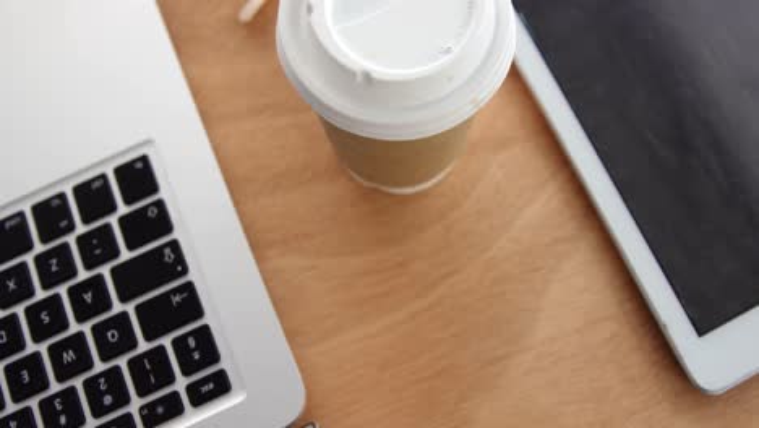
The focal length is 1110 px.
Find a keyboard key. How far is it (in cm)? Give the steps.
Pixel: (150, 271)
Opposite edges: (115, 287), (184, 255)
Size in pixels = sqrt((184 - 115)^2 + (287 - 255)^2) = 76 px
Actual size ≈ 2.9 cm
Depth = focal length * actual size / size in pixels = 1110 * 2.9 / 76 = 42.4 cm
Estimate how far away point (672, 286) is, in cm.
43.9
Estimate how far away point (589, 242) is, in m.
0.456
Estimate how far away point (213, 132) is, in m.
0.471
